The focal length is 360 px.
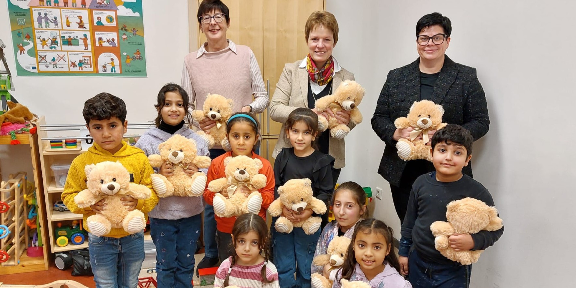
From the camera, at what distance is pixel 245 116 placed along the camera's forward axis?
1.99m

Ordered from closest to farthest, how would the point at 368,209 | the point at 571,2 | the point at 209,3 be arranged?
the point at 571,2 → the point at 209,3 → the point at 368,209

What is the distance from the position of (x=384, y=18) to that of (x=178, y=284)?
104 inches

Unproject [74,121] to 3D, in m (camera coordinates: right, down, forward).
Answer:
(-1.80, -0.19, 3.01)

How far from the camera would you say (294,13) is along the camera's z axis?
2.96 metres

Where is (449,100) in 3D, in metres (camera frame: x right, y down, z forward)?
(0.84, -0.22, 1.85)

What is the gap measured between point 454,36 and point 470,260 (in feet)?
5.08

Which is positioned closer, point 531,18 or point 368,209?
point 531,18

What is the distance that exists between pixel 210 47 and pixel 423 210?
1620 millimetres

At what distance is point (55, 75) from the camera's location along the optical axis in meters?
2.94

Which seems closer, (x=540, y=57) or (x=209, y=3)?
(x=540, y=57)

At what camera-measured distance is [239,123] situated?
1959 mm

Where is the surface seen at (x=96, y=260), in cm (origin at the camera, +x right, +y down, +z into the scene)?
(-92, 56, 173)

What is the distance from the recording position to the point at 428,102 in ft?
5.91

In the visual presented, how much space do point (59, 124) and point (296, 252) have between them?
91.2 inches

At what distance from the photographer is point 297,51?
3033mm

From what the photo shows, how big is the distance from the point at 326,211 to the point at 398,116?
0.67m

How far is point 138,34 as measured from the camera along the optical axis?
3.06 meters

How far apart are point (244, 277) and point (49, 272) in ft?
5.98

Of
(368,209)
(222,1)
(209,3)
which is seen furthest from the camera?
(368,209)

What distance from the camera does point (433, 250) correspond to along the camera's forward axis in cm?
155

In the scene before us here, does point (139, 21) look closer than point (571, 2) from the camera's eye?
No

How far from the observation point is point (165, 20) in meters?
3.11
